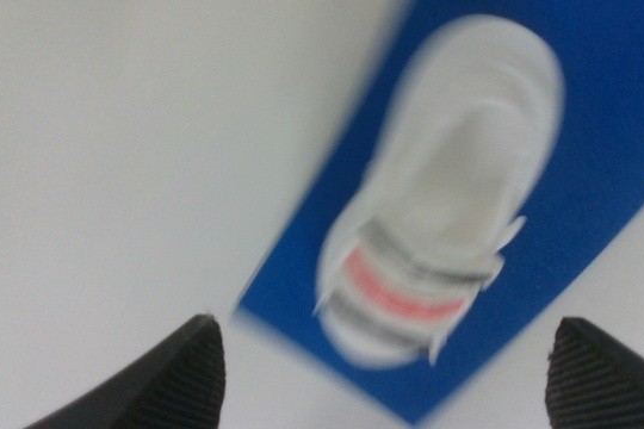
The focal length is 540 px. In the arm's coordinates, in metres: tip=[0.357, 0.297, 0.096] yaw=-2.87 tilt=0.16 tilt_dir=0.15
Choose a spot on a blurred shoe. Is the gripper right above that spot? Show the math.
Blurred shoe: pixel (451, 190)
Where the gripper would land: (407, 232)
Gap right in the image: about 0.015 m
Gap up in the image: about 0.018 m
Image right, in the arm's axes = (cos(yaw), sin(yaw)) = (cos(-2.87), sin(-2.87)) = (-0.963, -0.268)
Image up, in the arm's axes = (-sin(yaw), cos(yaw)) = (0.268, -0.963)
Move = gap right * image right + gap up * image up = 0.015 * (-0.963, -0.268) + 0.018 * (0.268, -0.963) = (-0.010, -0.021) m
New position = tip + move = (0.357, 0.297) + (-0.010, -0.021) = (0.347, 0.276) m
Distance to move = sqrt((-0.010)^2 + (-0.021)^2) = 0.023 m
Lined up (within 0.02 m)? 0.023 >= 0.02, so no
